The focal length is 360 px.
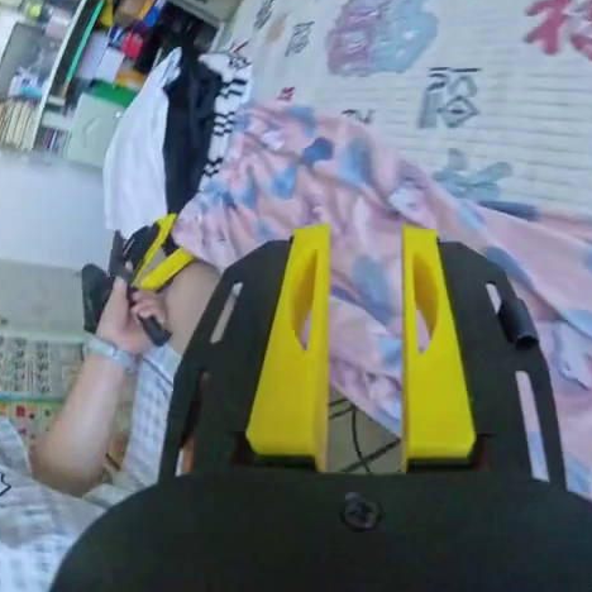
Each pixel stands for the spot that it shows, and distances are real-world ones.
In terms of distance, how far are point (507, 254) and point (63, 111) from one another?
8.585ft

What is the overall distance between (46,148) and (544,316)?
281.0cm

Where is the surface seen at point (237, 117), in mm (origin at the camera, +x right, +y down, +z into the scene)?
(-128, -348, 656)

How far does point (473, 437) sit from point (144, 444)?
0.594m

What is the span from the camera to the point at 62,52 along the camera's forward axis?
5.283 feet

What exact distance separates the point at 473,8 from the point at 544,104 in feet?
0.555

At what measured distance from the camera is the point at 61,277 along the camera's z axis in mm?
2665

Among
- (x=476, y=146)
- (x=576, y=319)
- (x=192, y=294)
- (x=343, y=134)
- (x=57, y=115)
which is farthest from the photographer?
(x=57, y=115)

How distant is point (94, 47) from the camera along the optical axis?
1.837 meters

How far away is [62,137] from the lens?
6.515 ft

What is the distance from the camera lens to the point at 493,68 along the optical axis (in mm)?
282

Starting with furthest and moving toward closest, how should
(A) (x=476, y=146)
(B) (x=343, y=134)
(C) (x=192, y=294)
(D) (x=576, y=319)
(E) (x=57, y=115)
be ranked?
(E) (x=57, y=115) > (C) (x=192, y=294) > (B) (x=343, y=134) > (A) (x=476, y=146) > (D) (x=576, y=319)

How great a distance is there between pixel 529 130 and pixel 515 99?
0.129 ft

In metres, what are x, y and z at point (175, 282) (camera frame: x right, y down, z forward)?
(-0.226, -0.020, 0.661)

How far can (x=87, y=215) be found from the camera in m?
2.698

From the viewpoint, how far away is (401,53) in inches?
14.68

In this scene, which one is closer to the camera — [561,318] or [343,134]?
[561,318]

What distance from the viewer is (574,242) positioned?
0.773 ft

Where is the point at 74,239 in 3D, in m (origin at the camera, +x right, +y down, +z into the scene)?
(-1.864, -0.392, 2.706)

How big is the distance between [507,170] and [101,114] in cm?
240.0

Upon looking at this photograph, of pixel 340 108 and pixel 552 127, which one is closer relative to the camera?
pixel 552 127

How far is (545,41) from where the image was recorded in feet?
0.773

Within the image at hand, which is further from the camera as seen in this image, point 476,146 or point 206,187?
point 206,187
